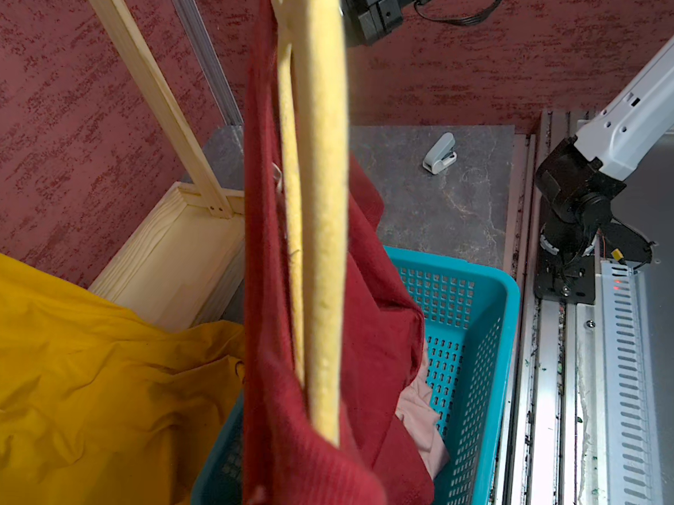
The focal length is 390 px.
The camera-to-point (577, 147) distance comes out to 46.7 cm.
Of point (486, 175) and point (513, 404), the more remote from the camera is point (486, 175).
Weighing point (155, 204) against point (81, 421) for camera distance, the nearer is point (81, 421).
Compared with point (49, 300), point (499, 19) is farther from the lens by 19.7 cm.
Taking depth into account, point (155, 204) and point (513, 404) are 76.8 cm apart.
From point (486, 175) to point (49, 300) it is 71.1 cm.
